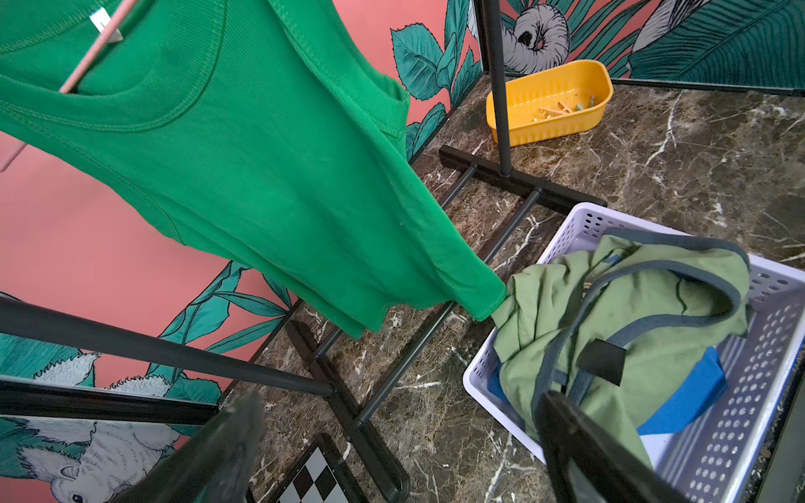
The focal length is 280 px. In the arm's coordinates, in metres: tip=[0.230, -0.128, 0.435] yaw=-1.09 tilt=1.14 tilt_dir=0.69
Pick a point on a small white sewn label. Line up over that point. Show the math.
Small white sewn label: pixel (101, 21)
Going straight down, the gripper lands at: (515, 446)
Gap right in the picture ≈ -0.167 m
Gap up in the picture ≈ 0.211 m
Picture right, in the arm's axes = (cos(yaw), sin(yaw)) = (cos(-1.09), sin(-1.09)) = (0.462, -0.887)
Picture up, in the arm's axes = (-sin(yaw), cos(yaw)) = (0.887, 0.462)
Move = gap right * picture right + gap up * picture up = -0.167 * (0.462, -0.887) + 0.211 * (0.887, 0.462) = (0.110, 0.246) m
Goal = tip + move = (0.230, -0.128) + (0.110, 0.246) = (0.340, 0.118) m
Length of the move = sqrt(0.110^2 + 0.246^2) = 0.269 m
Lined up to begin with (within 0.02 m)? 0.269 >= 0.02, so no
